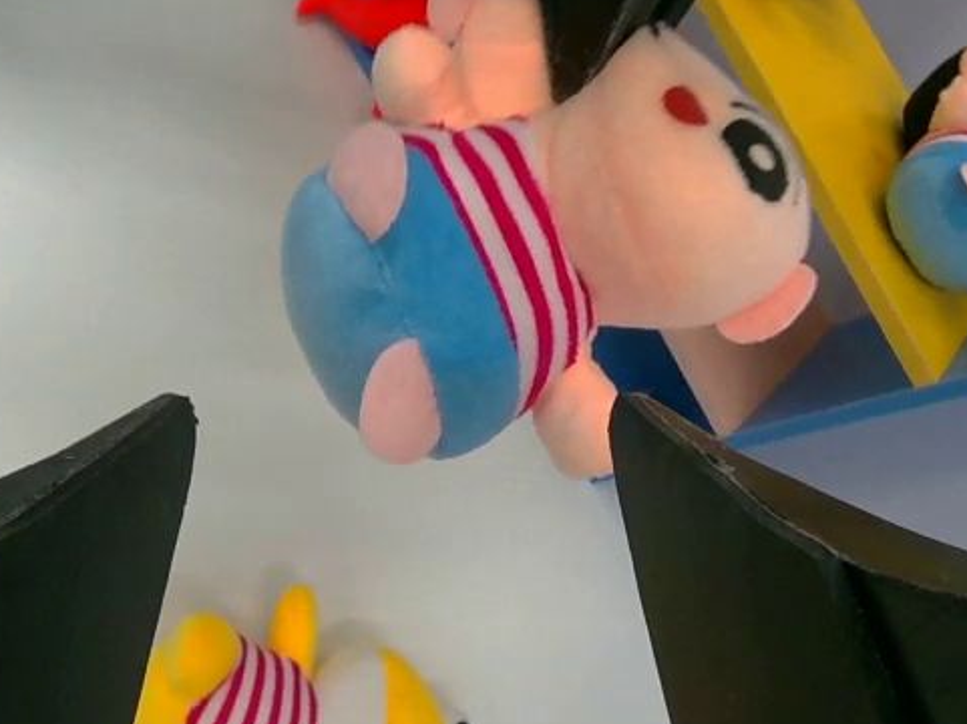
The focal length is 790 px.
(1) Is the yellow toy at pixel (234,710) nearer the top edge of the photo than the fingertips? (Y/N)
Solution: N.
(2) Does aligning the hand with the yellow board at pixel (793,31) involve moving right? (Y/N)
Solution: Y
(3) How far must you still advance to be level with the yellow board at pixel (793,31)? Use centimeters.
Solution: Around 36.0 centimeters to go.
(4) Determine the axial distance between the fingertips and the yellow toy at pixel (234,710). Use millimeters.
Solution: 12 millimeters.
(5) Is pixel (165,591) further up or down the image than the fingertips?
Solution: Pixel (165,591) is further down in the image.
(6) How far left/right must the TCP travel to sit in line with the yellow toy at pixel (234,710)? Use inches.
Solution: I'd say 3.3 inches left.
